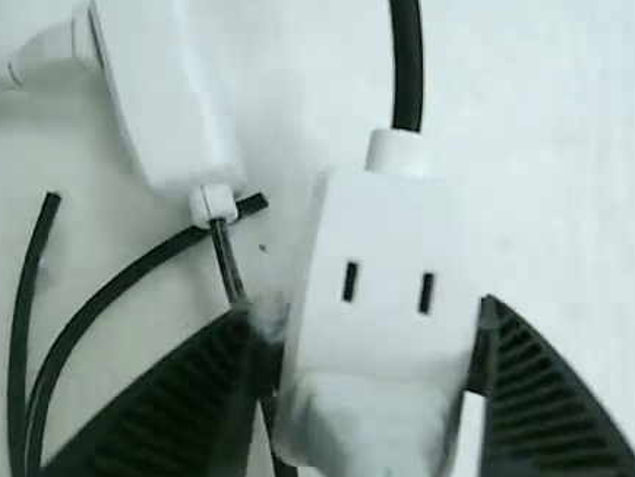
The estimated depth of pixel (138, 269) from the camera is 6.6 inches.
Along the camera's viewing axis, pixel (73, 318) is 6.6 inches out.
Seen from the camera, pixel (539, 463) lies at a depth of 3.4 inches.
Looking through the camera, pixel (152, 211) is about 6.7 inches away.
